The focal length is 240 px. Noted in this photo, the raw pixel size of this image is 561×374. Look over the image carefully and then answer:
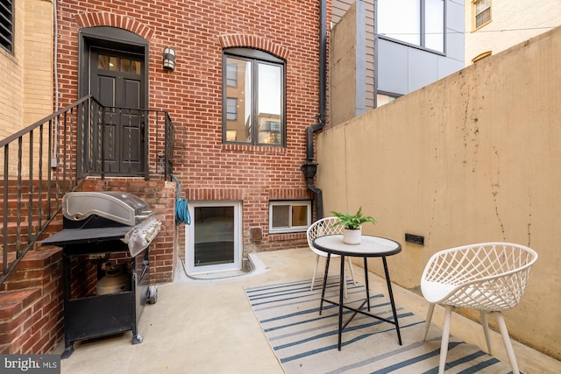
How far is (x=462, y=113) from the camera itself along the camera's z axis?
7.36ft

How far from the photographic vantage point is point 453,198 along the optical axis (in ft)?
7.57

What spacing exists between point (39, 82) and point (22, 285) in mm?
2997

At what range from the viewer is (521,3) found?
6.82m

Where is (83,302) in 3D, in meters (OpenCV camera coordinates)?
(-1.46, 0.86, 1.79)

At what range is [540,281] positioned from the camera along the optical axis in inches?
68.0

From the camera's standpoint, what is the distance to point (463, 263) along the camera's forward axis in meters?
2.18

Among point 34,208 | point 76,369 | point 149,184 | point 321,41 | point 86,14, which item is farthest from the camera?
point 321,41

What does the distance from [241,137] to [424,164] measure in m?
2.81

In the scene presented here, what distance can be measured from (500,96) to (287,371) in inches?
103

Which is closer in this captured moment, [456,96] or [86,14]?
[456,96]

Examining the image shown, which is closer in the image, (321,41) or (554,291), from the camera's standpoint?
(554,291)

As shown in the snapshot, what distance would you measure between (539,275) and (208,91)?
14.1 feet

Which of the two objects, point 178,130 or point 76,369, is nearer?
point 76,369

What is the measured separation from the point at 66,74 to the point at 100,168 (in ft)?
4.49

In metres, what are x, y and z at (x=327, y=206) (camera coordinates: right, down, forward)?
(0.84, 0.34, 4.33)

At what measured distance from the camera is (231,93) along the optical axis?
4.15 m

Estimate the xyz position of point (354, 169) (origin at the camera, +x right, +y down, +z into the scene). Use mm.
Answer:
(1113, -263, 3639)

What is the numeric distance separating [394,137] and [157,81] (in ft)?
11.4

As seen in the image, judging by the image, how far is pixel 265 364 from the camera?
1.61 metres

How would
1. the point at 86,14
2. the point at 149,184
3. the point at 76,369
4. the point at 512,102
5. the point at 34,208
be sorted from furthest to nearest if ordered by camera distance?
the point at 86,14, the point at 149,184, the point at 34,208, the point at 512,102, the point at 76,369

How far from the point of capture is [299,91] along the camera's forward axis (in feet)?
14.6

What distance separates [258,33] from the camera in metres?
4.16
